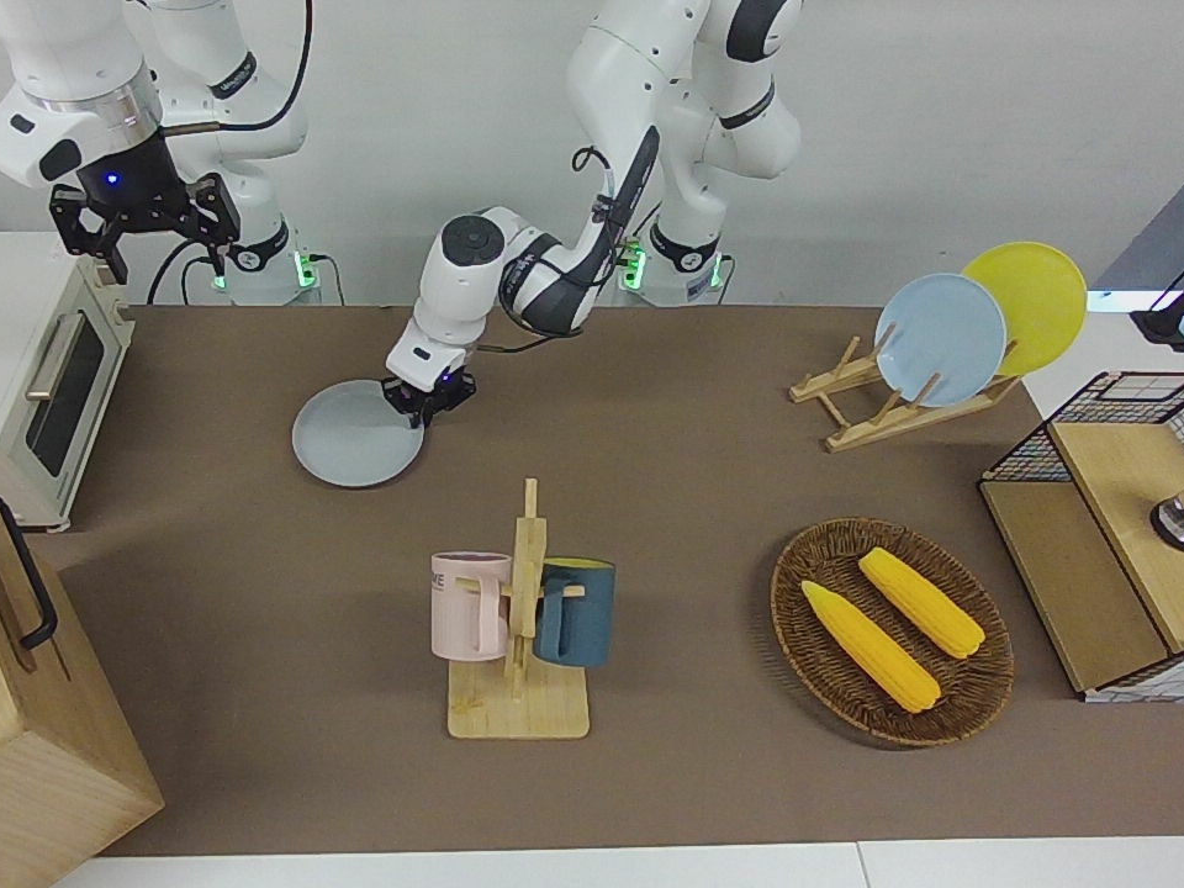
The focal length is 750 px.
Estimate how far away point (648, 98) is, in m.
0.821
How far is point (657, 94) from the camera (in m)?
0.831
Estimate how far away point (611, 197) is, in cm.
84.7
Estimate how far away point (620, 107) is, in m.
0.817
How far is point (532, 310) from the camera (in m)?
0.885
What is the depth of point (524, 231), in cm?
88.7
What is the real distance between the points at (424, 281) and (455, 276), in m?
0.055
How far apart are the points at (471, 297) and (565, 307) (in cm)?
11.2
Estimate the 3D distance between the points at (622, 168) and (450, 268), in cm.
22.3
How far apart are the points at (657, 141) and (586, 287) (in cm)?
17.7
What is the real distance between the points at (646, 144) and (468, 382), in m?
0.384
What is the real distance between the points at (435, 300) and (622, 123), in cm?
27.8
